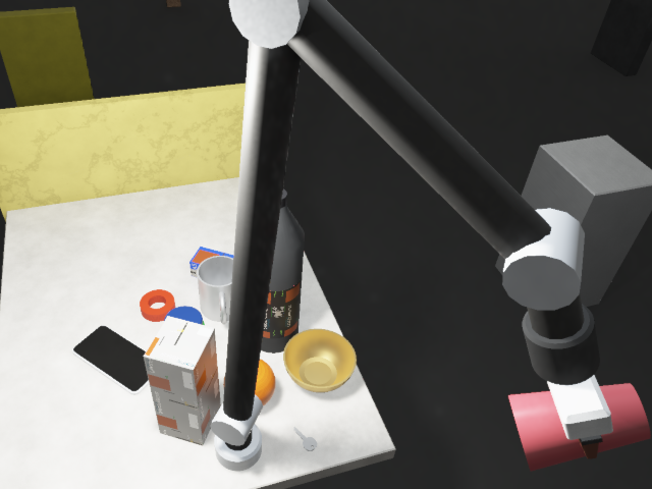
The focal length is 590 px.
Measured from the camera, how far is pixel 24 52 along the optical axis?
214.7 centimetres

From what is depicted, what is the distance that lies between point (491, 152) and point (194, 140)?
1851mm

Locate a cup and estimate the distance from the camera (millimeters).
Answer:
[550,433], 557 millimeters

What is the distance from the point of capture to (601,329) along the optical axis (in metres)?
2.023

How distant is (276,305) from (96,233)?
0.496m

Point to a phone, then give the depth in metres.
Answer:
(114, 359), 0.973 metres

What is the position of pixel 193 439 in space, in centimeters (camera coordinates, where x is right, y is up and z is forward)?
(-19.8, -29.0, 87.4)

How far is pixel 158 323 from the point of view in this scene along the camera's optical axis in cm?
104.6

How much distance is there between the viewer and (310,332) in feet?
3.292

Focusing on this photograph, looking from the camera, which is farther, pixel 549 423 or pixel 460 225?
pixel 460 225

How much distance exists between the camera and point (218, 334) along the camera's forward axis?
1.038 meters

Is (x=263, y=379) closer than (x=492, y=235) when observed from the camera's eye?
No

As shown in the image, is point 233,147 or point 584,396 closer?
point 584,396

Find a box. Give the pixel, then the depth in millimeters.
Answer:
[183, 379], 773 millimeters

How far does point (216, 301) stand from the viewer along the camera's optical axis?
102.3cm

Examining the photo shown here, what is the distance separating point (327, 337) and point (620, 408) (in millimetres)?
529

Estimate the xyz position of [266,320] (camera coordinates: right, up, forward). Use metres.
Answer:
(-0.097, -0.123, 0.962)

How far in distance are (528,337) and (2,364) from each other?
84.7 cm

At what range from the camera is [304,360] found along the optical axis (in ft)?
3.297

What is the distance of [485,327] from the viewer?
1.990m
